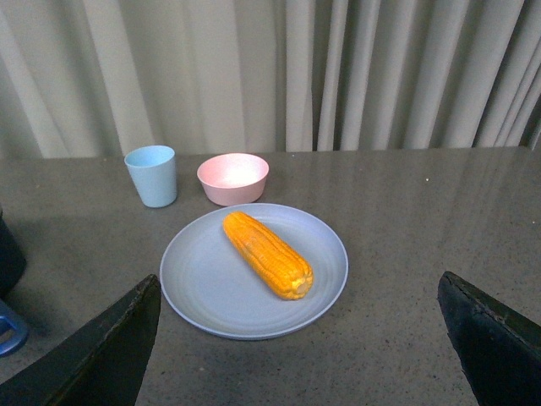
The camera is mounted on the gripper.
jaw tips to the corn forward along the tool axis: 22.0 centimetres.
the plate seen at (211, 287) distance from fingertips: 31.8 centimetres.
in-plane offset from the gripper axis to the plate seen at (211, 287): Left by 7.9 centimetres / down by 21.3 centimetres.
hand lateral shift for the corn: Left by 0.4 centimetres.
